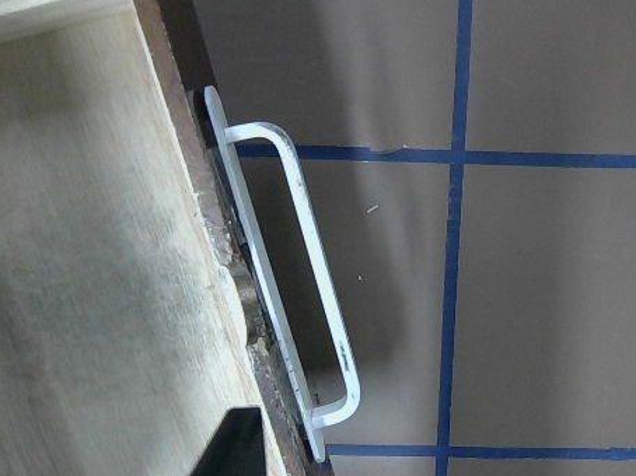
Q: The drawer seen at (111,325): left or right of the hand?
A: Left.
Q: In the approach direction, what's the distance between the fingertips and the long white bar handle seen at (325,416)?
A: About 17.5 cm.
Q: Estimate how far from the lens the drawer is.
A: About 37.5 cm.
Q: If the gripper were to line up with the long white bar handle, would it shift left or right?
A: Left.
